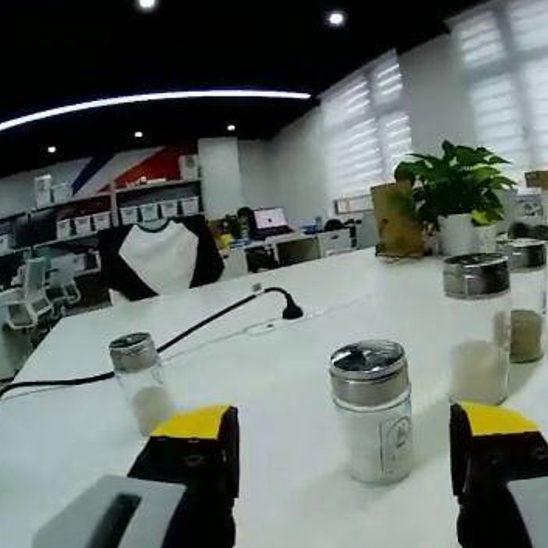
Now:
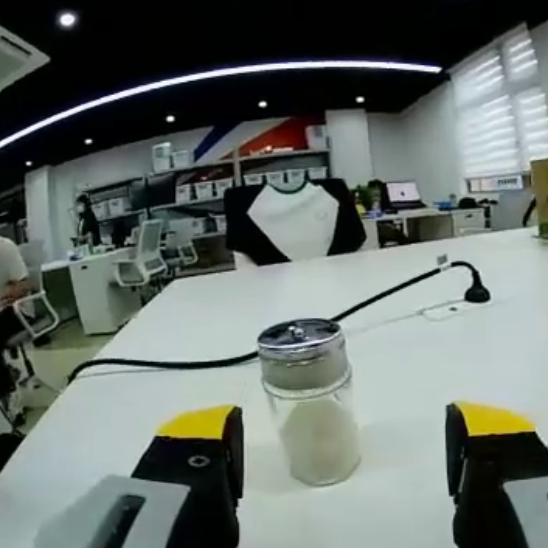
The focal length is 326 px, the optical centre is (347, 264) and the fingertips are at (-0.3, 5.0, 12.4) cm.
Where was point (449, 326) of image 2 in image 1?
[268, 340]
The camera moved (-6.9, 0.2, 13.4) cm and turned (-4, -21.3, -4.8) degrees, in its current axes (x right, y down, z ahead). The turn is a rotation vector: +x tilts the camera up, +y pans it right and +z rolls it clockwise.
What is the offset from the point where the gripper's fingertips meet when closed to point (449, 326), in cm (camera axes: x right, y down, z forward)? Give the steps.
Match in image 1: (268, 340)
Lens distortion: too large to triangulate
Depth by eye ≈ 36.0 cm
Right of the camera ≈ 11.8 cm
Down from the camera ≈ 7.2 cm
From the fingertips = (right, down, depth) − fingertips = (11.8, 7.2, 36.0) − (-0.3, 5.0, 12.4) = (12.1, 2.2, 23.6) cm
Would closing now pinch that exact spot? no
